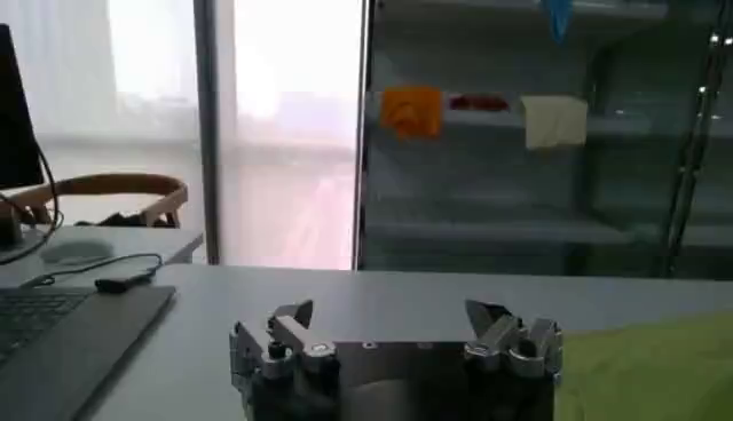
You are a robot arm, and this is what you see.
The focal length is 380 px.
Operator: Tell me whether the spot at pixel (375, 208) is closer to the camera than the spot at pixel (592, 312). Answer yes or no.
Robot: No
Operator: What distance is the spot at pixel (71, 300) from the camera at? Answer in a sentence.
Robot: The depth is 48.6 centimetres.
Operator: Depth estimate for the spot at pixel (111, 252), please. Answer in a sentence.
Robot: The depth is 67.4 centimetres.
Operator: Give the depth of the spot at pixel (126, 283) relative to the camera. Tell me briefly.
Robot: Roughly 52.8 centimetres from the viewpoint.
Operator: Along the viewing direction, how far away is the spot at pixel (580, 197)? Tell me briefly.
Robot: 155.1 centimetres or so.
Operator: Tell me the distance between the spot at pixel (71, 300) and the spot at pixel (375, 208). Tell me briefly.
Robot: Best guess: 98.2 centimetres.
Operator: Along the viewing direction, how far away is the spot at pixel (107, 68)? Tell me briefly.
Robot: 165.8 centimetres.
